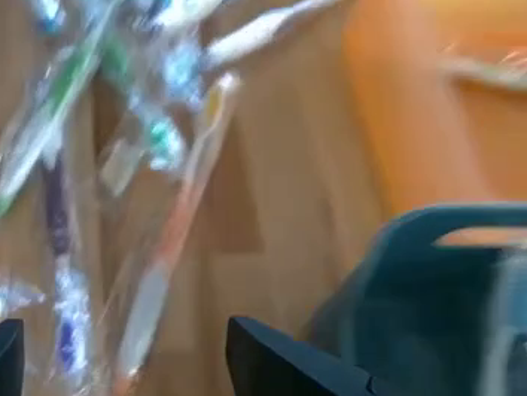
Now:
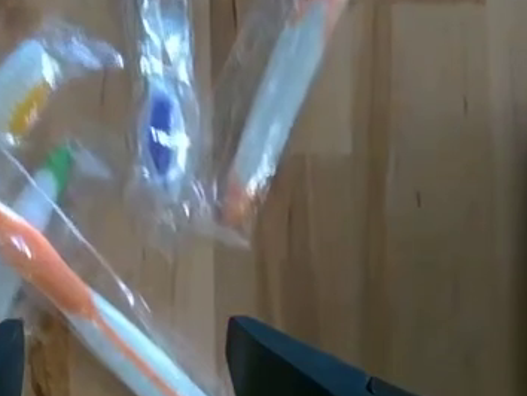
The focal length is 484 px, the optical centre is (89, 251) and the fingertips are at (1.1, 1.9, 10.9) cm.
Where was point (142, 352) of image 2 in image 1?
out of view
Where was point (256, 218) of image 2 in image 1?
[135, 393]
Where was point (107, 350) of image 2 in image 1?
out of view
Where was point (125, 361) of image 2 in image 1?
out of view
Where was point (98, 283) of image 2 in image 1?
out of view
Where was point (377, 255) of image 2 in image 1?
out of view
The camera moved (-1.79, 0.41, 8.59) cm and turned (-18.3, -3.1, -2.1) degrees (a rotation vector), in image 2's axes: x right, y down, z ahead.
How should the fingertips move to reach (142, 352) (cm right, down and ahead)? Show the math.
In image 1: out of view, so can't triangulate
Depth by eye ~ 13.5 cm
Right of the camera = (x - centre x) * depth / focal length = (142 - 89) * 13.5 / 484 = 1.5 cm
Down from the camera = (y - centre y) * depth / focal length = (352 - 251) * 13.5 / 484 = 2.8 cm
Offset = (right, down, depth) - fingertips = (1.5, 2.8, 13.5) - (1.1, 1.9, 10.9) = (0.4, 0.9, 2.6) cm
Between the fingers? no
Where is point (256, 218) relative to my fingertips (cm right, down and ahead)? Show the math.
In image 1: (135, 393)
Lens distortion: small
With the camera's turn undone = (135, 393) rotated by (18.3, 3.1, 2.1) degrees = (157, 237)
Shift in x = 157 - 256 = -99 px
Pixels from centre = 157 - 89 = 68 px
Depth = (focal length * move right - pixels from centre * move ahead) / shift = (484 * (-1.79) - 68 * 8.59) / (-99) = (-866.36 - 584.12) / (-99) = -1450.48 / (-99) = 14.7 cm
Right of the camera = (x - centre x) * depth / focal length = (256 - 89) * 14.7 / 484 = 5.1 cm
Down from the camera = (y - centre y) * depth / focal length = (218 - 251) * 14.7 / 484 = -1.0 cm
Offset = (right, down, depth) - fingertips = (5.1, -1.0, 14.7) - (1.1, 1.9, 10.9) = (4.0, -2.9, 3.8) cm
Between the fingers? no
